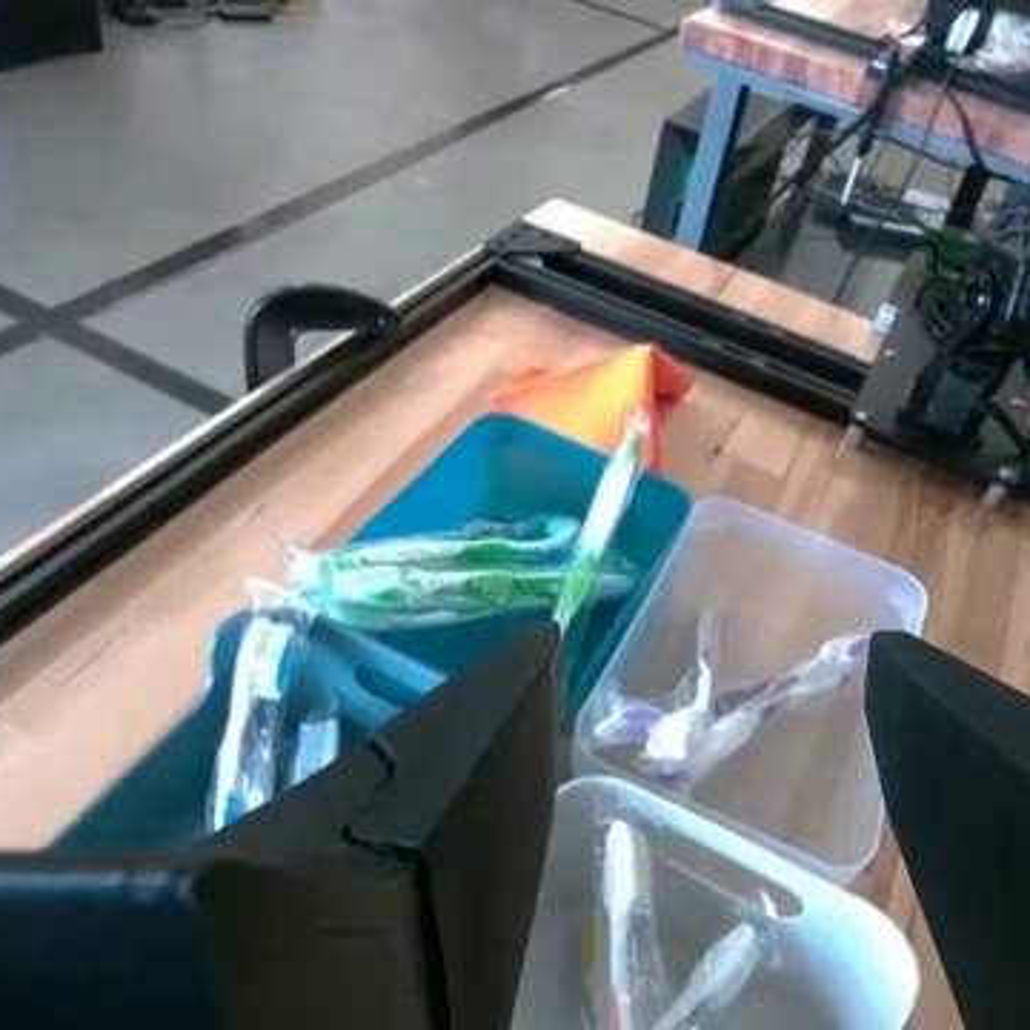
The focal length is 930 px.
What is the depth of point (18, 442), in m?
1.703
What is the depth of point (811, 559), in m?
0.494
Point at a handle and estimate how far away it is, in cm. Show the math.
Position in the image: (298, 310)
Edge pixels: (244, 348), (367, 295)
Span in pixels = √((367 − 244)² + (348 − 295)²) = 134 px
Actual span ≈ 8.9 cm
Depth = focal length × actual span / span in pixels = 930 × 8.9 / 134 = 61.8 cm
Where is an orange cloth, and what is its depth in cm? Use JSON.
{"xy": [579, 401], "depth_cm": 55.0}
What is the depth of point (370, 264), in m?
2.447
